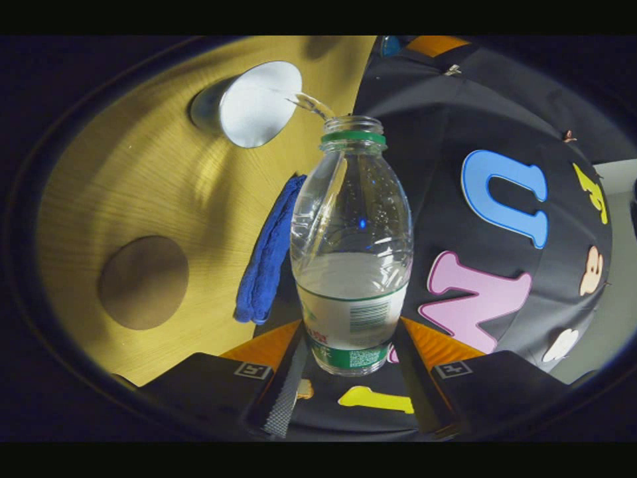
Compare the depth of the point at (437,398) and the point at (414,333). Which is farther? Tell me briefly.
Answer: That's the point at (414,333).
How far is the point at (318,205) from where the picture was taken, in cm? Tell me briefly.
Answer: The depth is 9.7 cm.
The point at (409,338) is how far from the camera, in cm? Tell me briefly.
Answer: It's 10.6 cm away.
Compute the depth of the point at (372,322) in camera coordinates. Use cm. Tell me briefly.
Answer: Somewhere near 10.2 cm.
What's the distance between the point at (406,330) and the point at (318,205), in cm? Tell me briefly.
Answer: Close to 9.9 cm.
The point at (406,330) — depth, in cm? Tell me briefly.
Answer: Around 11.6 cm.
